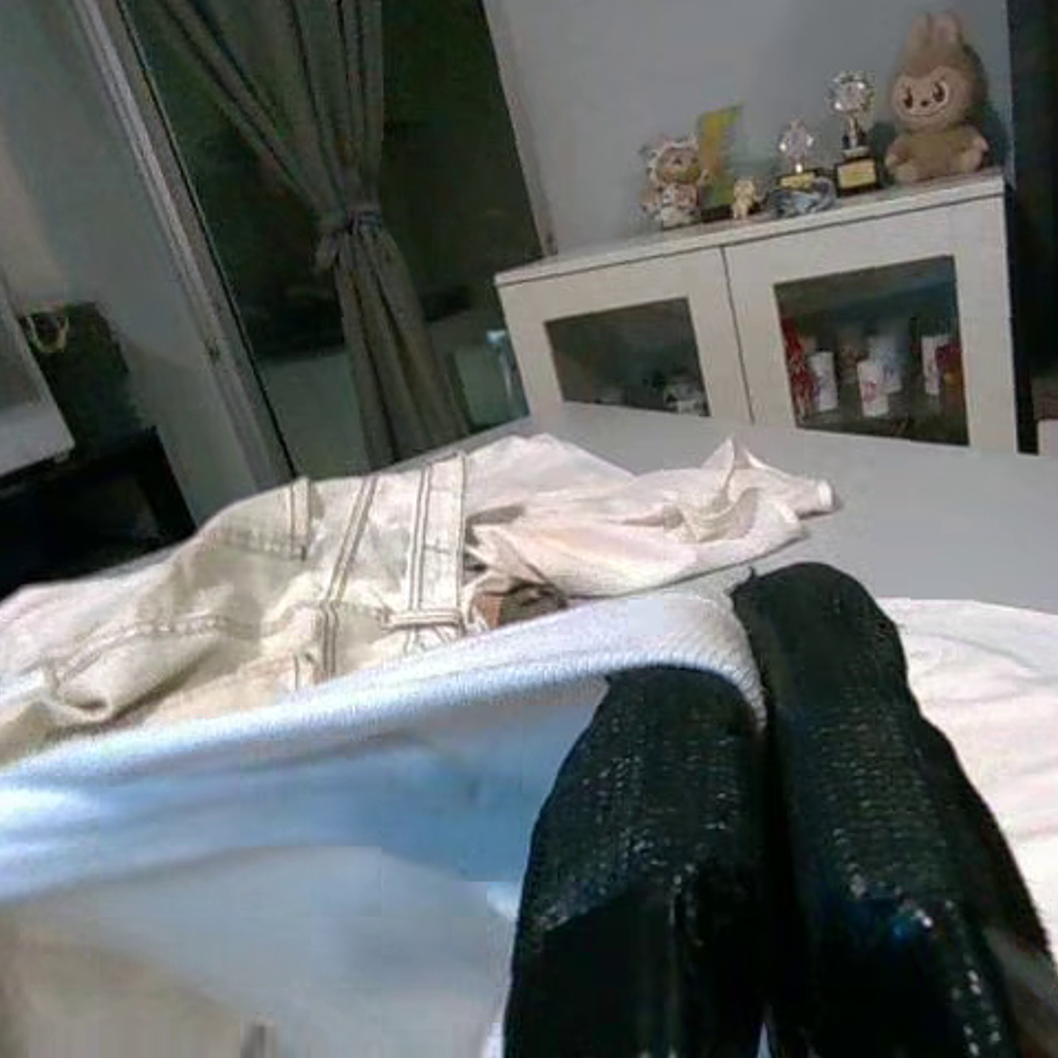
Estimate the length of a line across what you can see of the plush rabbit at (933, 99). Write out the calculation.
True span ≈ 13.8 cm
Edges: (891, 99), (979, 99)
Span in pixels = 979 − 891 = 88 px
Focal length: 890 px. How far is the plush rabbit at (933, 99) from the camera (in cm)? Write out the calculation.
Depth = focal length × true span ÷ span in pixels = 890 × 13.8 ÷ 88 = 139.6 cm
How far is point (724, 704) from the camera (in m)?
0.072
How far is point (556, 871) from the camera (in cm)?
6.1
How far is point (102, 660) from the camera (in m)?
0.502
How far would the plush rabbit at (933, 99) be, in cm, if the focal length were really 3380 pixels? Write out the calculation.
Depth = focal length × true span ÷ span in pixels = 3380 × 13.8 ÷ 88 = 530.0 cm
